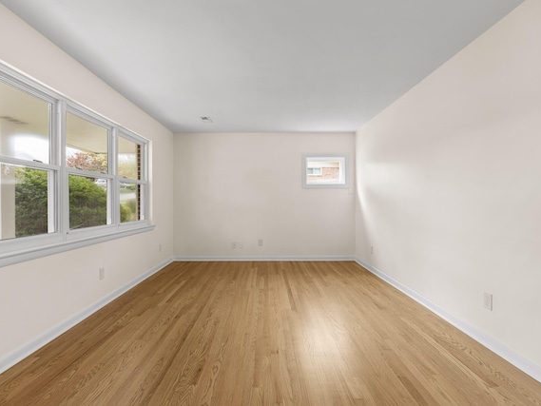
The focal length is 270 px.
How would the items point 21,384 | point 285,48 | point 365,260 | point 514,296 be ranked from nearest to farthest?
point 21,384 → point 514,296 → point 285,48 → point 365,260

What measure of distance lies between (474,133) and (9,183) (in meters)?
3.90

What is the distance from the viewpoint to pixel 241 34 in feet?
7.39

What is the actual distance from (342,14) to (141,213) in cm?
387

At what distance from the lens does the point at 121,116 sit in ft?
11.6

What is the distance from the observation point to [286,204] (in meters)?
5.55

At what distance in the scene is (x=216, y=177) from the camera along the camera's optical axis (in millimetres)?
5513

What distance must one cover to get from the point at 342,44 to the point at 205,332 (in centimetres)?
286

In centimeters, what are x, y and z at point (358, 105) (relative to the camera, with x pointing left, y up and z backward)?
(-128, 142, -396)

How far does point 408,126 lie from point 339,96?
3.16 feet

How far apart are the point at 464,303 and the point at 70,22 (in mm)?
4097

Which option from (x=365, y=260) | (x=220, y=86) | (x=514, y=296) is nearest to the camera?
(x=514, y=296)

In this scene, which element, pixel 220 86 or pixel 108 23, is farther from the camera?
pixel 220 86

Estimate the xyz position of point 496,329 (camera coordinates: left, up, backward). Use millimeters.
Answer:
(-1783, -999, -2177)

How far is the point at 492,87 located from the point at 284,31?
175cm

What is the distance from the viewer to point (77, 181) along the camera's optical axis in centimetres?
284

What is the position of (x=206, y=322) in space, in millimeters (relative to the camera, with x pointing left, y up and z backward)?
(627, -1172, -2626)

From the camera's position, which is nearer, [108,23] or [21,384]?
[21,384]

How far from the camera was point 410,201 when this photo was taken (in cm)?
348

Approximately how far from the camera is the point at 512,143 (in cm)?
207

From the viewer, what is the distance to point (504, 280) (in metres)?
2.13

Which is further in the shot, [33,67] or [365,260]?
[365,260]

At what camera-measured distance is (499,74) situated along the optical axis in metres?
2.17
